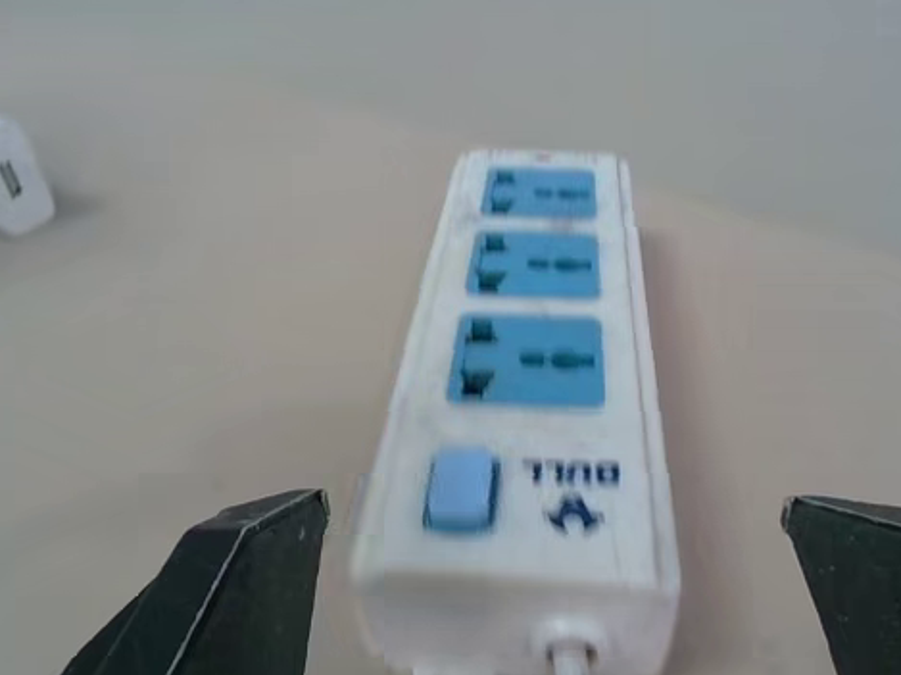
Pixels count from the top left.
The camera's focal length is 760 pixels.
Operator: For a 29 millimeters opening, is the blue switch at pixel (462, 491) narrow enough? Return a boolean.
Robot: True
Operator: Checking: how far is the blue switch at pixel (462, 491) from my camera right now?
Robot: Roughly 140 millimeters.
